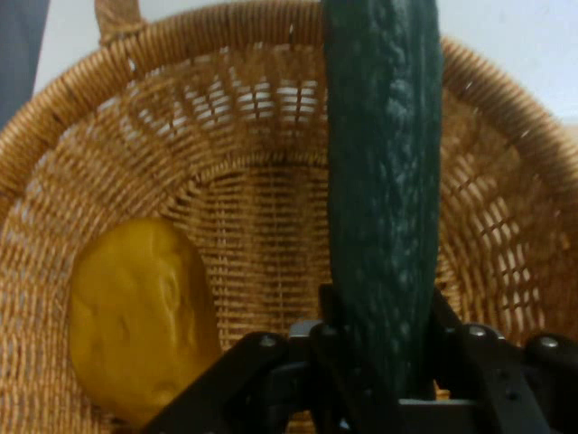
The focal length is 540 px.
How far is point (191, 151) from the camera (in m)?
0.276
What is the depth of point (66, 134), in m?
0.249
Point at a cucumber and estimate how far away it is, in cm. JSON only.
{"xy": [385, 182], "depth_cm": 13.5}
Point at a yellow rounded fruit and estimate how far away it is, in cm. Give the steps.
Location: (141, 316)
Edges: (68, 341), (212, 304)
Apparent span = √((212 − 68)² + (341 − 304)²) = 149 px
Actual span ≈ 6.1 cm
Distance = focal length × actual span / apparent span = 540 × 6.1 / 149 = 22.1 cm
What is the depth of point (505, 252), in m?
0.230
